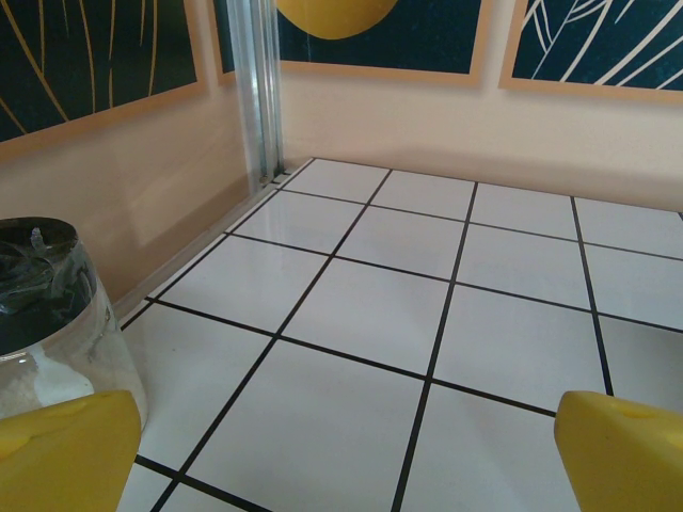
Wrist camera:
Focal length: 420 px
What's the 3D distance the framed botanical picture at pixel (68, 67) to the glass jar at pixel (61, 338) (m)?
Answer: 0.225 m
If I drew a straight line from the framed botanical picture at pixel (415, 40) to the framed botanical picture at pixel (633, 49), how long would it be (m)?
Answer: 0.198 m
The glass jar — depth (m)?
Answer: 0.163 m
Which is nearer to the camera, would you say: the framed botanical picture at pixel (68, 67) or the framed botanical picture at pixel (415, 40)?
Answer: the framed botanical picture at pixel (68, 67)
